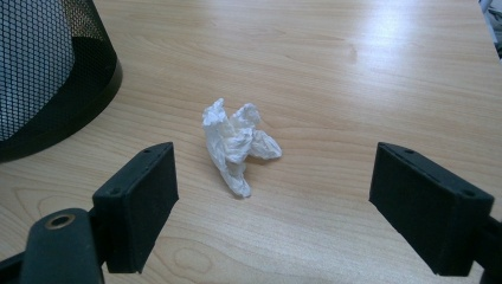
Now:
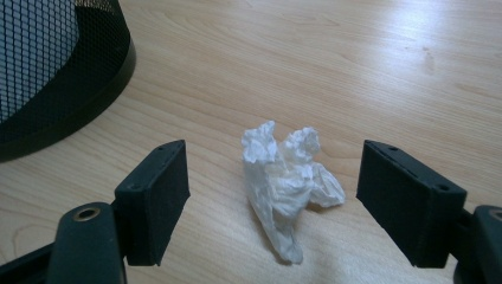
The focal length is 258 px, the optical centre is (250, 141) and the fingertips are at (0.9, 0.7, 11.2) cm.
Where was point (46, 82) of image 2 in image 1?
[51, 97]
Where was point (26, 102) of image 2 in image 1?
[36, 112]
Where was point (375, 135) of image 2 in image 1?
[309, 110]
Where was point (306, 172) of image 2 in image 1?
[247, 131]
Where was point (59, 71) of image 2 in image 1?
[61, 88]
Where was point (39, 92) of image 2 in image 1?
[46, 105]
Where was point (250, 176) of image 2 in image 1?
[207, 137]
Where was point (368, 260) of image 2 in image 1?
[301, 192]
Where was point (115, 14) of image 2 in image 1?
[103, 41]
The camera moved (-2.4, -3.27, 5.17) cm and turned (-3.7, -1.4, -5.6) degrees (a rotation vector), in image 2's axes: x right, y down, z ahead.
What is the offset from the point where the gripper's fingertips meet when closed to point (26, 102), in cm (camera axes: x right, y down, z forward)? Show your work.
In image 1: (36, 112)
Lens distortion: small
Without the rotation = (36, 112) rotated by (3.7, 1.4, 5.6) degrees = (49, 75)
Shift in y = 75 - 102 = -27 px
Pixels from centre = 75 - 141 = -66 px
Depth = (focal length × move down - pixels from centre × move ahead) / shift = (258 × (-3.27) - (-66) × 5.17) / (-27) = (-843.66 - (-341.22)) / (-27) = -502.44 / (-27) = 18.6 cm
Right of the camera ≈ -16.3 cm
Down from the camera ≈ -2.9 cm
Offset = (right, down, depth) - fingertips = (-16.3, -2.9, 18.6) - (0.9, 0.7, 11.2) = (-17.2, -3.6, 7.4) cm
Would the fingertips close on that exact spot? no
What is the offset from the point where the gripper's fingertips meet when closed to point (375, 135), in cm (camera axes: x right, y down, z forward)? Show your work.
In image 1: (309, 110)
Lens distortion: small
Without the rotation = (309, 110) rotated by (3.7, 1.4, 5.6) degrees = (320, 99)
Shift in x = 320 - 375 = -55 px
Pixels from centre = 320 - 250 = 70 px
Depth = (focal length × move right - pixels from centre × move ahead) / shift = (258 × (-2.4) - 70 × 5.17) / (-55) = (-619.2 - 361.9) / (-55) = -981.1 / (-55) = 17.8 cm
Right of the camera = (x - centre x) × depth / focal length = (375 - 250) × 17.8 / 258 = 8.6 cm
Down from the camera = (y - centre y) × depth / focal length = (135 - 141) × 17.8 / 258 = -0.4 cm
Offset = (right, down, depth) - fingertips = (8.6, -0.4, 17.8) - (0.9, 0.7, 11.2) = (7.7, -1.1, 6.6) cm
Would the fingertips close on that exact spot? no
